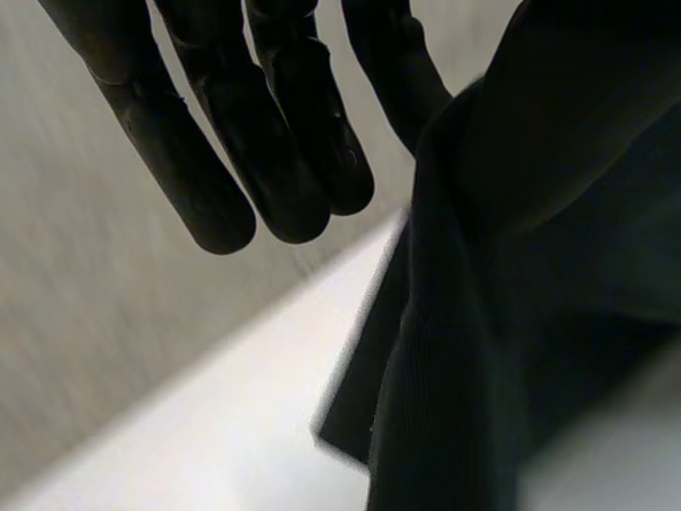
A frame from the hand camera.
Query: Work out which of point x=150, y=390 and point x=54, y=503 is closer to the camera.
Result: point x=54, y=503
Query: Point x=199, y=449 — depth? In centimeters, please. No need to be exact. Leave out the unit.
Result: 48
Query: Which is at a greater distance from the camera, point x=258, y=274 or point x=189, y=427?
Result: point x=258, y=274
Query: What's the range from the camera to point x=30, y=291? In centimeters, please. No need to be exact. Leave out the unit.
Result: 55
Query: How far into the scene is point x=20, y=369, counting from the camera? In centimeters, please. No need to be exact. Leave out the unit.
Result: 56
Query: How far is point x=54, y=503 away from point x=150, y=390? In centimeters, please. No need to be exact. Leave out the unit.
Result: 14
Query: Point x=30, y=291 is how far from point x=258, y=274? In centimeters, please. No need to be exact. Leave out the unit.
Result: 24
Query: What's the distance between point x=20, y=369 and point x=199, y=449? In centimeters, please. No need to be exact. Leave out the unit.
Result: 23
